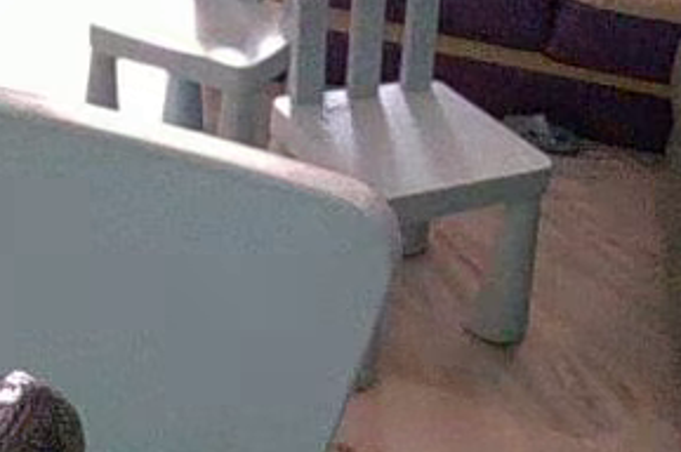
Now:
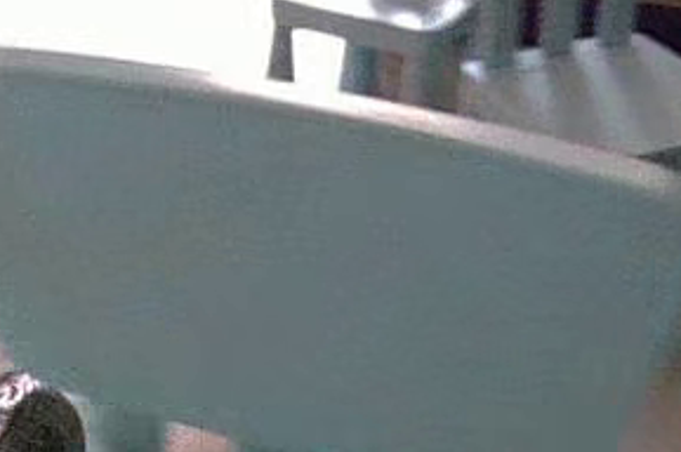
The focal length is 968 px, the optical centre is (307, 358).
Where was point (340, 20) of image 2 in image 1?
[156, 50]
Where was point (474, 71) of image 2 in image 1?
[284, 107]
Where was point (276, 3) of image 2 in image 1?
[94, 30]
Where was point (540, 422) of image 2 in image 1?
[268, 415]
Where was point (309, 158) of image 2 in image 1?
[47, 164]
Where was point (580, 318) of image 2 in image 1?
[295, 317]
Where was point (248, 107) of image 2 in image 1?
out of view
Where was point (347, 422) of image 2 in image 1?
[95, 417]
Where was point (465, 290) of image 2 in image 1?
[194, 291]
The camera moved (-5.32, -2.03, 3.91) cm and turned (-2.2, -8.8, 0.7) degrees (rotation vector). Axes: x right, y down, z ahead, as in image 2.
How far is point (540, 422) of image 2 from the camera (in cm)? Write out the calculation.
In image 1: (268, 415)
Lens distortion: small
Without the rotation = (268, 415) rotated by (2.2, 8.8, -0.7) degrees = (418, 377)
Disparity in x = 418 - 540 = -122 px
Pixels from centre = 418 - 307 = 111 px
Depth = (focal length · move right - pixels from centre · move ahead) / disparity = (968 · (-5.32) - 111 · 3.91) / (-122) = (-5149.76 - 434.01) / (-122) = -5583.77 / (-122) = 45.8 cm
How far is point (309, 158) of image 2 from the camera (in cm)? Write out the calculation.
In image 1: (47, 164)
Lens distortion: small
Without the rotation = (47, 164) rotated by (2.2, 8.8, -0.7) degrees = (197, 133)
Disparity in x = 197 - 309 = -112 px
Pixels from centre = 197 - 307 = -110 px
Depth = (focal length · move right - pixels from centre · move ahead) / disparity = (968 · (-5.32) - (-110) · 3.91) / (-112) = (-5149.76 - (-430.1)) / (-112) = -4719.66 / (-112) = 42.1 cm
